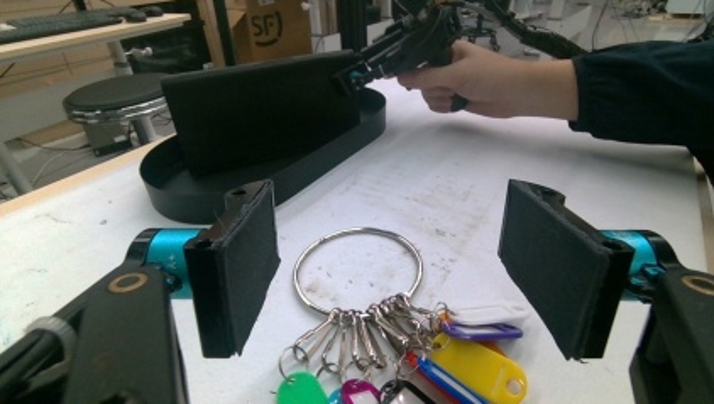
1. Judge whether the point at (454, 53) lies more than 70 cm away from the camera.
no
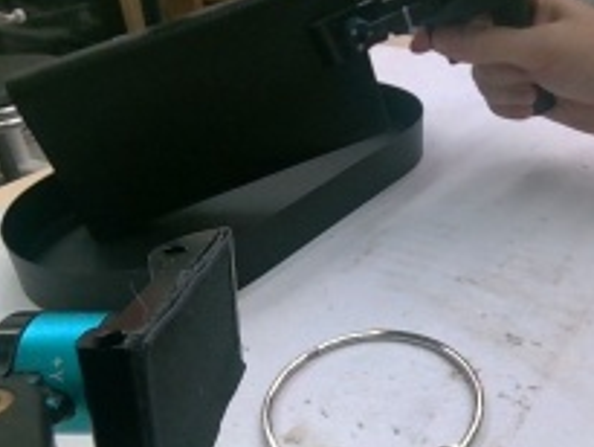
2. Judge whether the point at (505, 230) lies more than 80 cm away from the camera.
no
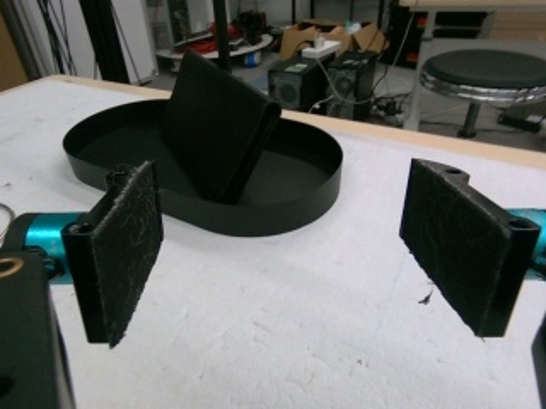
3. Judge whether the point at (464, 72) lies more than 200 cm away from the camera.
no
